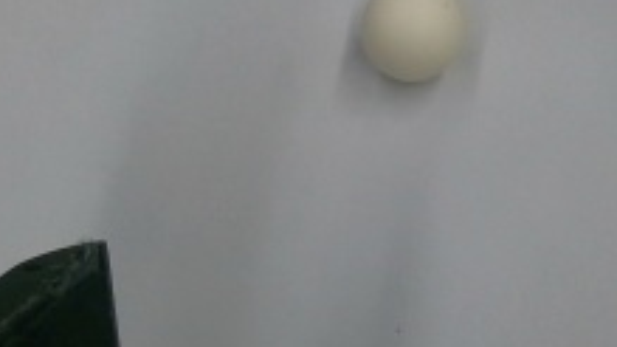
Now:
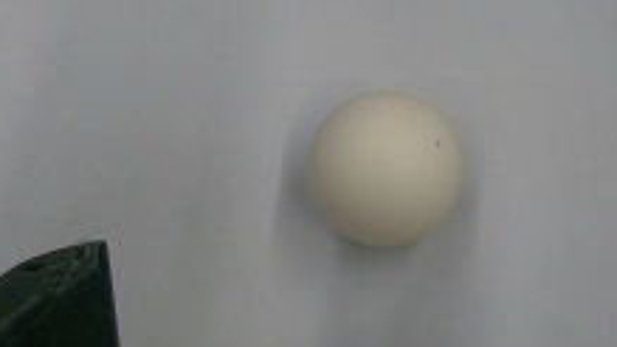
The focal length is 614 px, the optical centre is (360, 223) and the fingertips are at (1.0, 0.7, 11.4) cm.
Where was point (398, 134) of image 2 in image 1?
out of view
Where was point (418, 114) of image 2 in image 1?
out of view
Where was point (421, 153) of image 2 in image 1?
[434, 15]
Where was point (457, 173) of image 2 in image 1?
[462, 27]
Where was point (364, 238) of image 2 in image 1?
[397, 75]
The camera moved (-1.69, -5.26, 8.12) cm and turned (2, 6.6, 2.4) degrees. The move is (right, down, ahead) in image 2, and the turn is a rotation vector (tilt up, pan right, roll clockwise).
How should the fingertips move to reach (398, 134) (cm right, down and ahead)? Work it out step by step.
Same point in image 1: out of view, so can't triangulate
Estimated depth ≈ 14.6 cm
Right of the camera = (x − centre x) × depth ÷ focal length = (398 − 360) × 14.6 ÷ 614 = 0.9 cm
Down from the camera = (y − centre y) × depth ÷ focal length = (134 − 223) × 14.6 ÷ 614 = -2.1 cm
From the fingertips = (right, down, depth) − fingertips = (0.9, -2.1, 14.6) − (1.0, 0.7, 11.4) = (-0.1, -2.8, 3.2) cm
Between the fingers? no
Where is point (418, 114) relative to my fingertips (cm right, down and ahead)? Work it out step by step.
Same point in image 1: out of view, so can't triangulate
Estimated depth ≈ 15.0 cm
Right of the camera = (x − centre x) × depth ÷ focal length = (418 − 360) × 15.0 ÷ 614 = 1.4 cm
Down from the camera = (y − centre y) × depth ÷ focal length = (114 − 223) × 15.0 ÷ 614 = -2.7 cm
From the fingertips = (right, down, depth) − fingertips = (1.4, -2.7, 15.0) − (1.0, 0.7, 11.4) = (0.4, -3.4, 3.6) cm
Between the fingers? no
